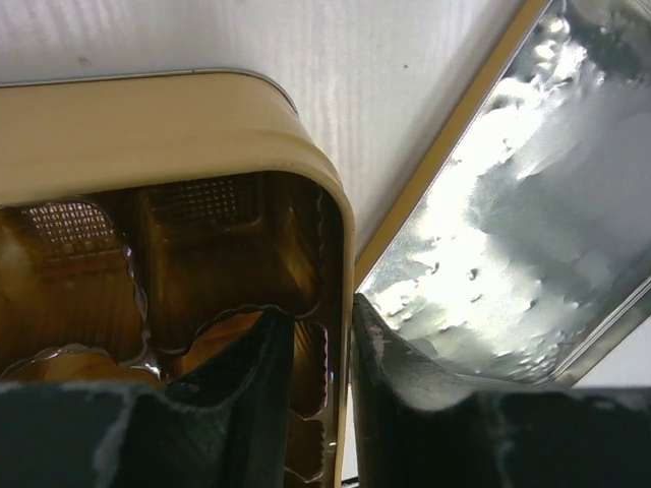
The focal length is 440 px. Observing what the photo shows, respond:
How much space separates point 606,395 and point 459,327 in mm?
194

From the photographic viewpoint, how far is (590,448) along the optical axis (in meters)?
0.031

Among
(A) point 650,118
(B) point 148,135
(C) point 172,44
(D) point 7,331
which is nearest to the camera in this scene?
(B) point 148,135

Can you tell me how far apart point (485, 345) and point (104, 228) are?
0.634ft

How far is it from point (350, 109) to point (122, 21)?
0.211 feet

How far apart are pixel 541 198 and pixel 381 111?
0.286ft

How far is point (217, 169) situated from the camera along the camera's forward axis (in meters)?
0.077

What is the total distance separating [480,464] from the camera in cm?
3.7

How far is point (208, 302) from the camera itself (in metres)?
0.145

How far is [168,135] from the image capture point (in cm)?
8.4

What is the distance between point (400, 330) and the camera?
0.682 ft

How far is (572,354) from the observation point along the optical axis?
10.55 inches

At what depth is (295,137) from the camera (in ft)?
0.295

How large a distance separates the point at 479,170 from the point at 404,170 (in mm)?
31

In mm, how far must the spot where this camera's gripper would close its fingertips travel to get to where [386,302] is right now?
51

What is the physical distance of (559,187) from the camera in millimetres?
180

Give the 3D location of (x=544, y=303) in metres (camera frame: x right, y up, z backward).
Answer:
(0.114, -0.031, -0.228)

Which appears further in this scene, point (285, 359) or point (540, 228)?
point (540, 228)

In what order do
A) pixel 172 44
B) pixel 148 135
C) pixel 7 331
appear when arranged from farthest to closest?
pixel 7 331, pixel 172 44, pixel 148 135

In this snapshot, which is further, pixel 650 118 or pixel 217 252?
pixel 650 118

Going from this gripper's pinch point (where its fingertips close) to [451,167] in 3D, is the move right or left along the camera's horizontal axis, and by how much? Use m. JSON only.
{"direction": "right", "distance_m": 0.046}

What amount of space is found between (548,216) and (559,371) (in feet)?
0.455

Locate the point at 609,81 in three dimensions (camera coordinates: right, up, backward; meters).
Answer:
(0.101, 0.058, -0.155)

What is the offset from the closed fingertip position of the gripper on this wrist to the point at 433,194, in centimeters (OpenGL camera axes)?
(4.1, 3.7, -1.2)

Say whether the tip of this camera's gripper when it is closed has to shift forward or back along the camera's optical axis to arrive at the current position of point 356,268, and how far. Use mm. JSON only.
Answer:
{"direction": "forward", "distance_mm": 25}

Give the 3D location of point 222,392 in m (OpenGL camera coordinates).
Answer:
(-0.017, -0.024, -0.070)

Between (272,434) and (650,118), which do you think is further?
(650,118)
